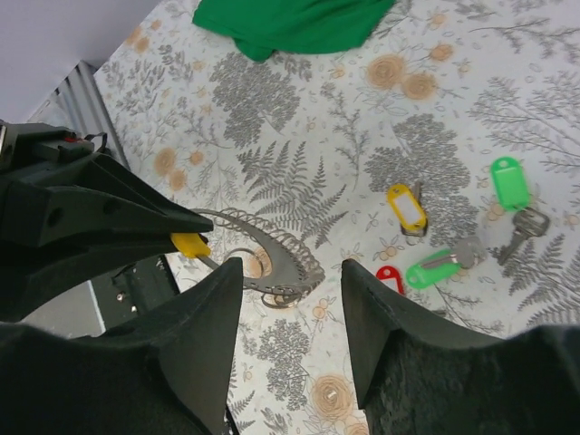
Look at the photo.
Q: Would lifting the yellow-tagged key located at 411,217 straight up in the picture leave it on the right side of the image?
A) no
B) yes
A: B
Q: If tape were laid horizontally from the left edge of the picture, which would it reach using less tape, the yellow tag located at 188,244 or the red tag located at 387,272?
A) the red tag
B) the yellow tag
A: B
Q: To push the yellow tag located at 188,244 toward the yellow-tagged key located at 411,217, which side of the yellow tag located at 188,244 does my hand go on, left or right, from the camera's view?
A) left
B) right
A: A
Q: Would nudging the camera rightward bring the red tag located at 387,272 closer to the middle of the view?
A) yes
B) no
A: A
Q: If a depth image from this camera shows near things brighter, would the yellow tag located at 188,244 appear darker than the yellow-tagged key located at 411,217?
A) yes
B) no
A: B
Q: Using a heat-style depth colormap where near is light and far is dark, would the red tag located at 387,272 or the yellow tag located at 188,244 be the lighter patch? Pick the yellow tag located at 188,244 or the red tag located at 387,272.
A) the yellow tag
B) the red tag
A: A
